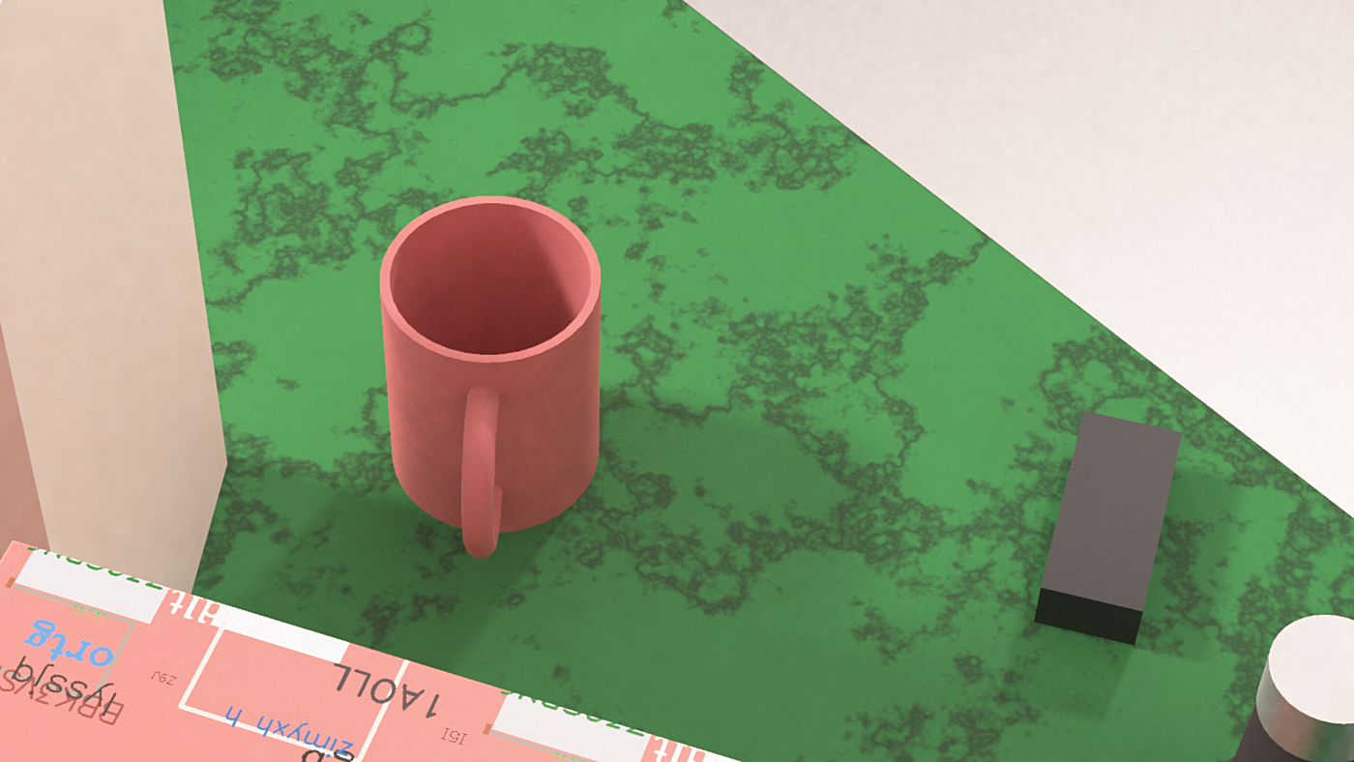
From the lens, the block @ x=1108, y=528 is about 1.01 m away.
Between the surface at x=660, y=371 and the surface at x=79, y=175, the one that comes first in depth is the surface at x=79, y=175.
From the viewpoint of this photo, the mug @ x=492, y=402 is 0.96 m away.
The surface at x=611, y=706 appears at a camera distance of 0.98 m.
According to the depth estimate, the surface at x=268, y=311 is 1.08 m from the camera.
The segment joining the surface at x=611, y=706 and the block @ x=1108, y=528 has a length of 0.17 m.
